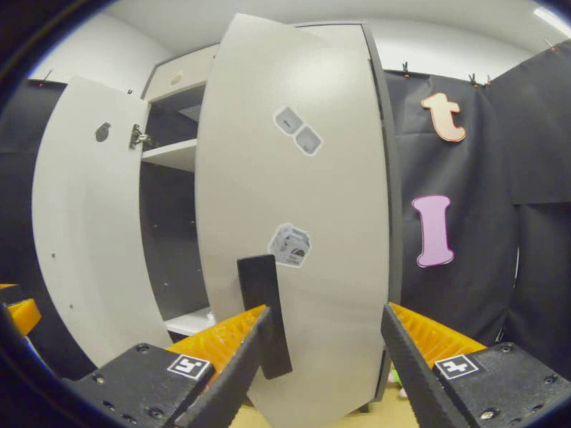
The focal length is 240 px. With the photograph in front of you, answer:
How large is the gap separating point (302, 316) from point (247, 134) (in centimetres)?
28.0

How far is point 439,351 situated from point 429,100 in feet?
3.668

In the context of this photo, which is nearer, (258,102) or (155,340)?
(258,102)

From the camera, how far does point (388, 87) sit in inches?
32.38

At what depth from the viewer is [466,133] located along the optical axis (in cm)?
72.1

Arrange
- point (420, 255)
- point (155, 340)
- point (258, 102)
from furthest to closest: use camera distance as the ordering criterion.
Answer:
1. point (420, 255)
2. point (155, 340)
3. point (258, 102)

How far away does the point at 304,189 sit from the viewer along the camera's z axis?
28.6cm

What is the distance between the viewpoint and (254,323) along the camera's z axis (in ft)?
0.414

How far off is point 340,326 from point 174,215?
1.659 ft

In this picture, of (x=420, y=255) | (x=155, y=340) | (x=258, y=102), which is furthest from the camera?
(x=420, y=255)

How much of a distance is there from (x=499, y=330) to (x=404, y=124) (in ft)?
4.189

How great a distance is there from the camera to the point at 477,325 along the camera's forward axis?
27.04 inches

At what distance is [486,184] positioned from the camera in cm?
69.8

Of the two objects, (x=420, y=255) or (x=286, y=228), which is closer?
(x=286, y=228)

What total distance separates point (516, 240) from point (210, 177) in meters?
1.181

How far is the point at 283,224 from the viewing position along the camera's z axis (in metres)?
0.282

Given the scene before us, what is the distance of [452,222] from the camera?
0.751 metres

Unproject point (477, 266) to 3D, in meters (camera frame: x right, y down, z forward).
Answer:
(0.818, 0.260, 0.708)

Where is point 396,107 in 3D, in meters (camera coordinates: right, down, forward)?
(0.472, -0.549, 0.832)

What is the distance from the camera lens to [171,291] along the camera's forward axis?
1.705 feet

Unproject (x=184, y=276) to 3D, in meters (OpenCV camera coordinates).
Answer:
(-0.293, 0.197, 0.590)

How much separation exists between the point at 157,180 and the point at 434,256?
3.282 feet
